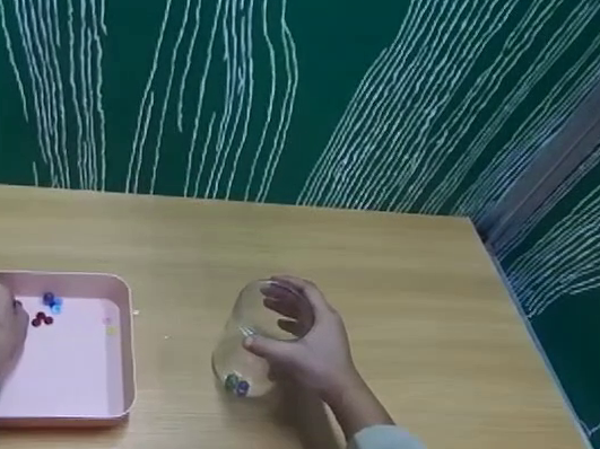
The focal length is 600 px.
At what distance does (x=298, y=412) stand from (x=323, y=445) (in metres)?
0.043

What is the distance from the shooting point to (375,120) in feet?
2.800

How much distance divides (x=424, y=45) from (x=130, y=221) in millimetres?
416

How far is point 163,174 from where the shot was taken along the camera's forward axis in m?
0.835

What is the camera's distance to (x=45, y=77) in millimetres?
677

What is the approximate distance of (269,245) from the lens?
851 mm

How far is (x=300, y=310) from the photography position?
65.6 centimetres

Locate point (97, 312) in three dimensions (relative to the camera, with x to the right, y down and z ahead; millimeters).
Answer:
(-238, 104, 679)

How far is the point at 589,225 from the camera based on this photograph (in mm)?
921

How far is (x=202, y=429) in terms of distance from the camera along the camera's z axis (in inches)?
24.87

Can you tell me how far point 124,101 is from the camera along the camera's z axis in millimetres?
731

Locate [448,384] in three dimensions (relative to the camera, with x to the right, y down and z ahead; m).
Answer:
(0.175, 0.196, 0.788)

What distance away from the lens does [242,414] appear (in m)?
0.660

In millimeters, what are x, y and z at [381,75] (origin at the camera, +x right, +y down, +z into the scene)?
(93, -181, 800)
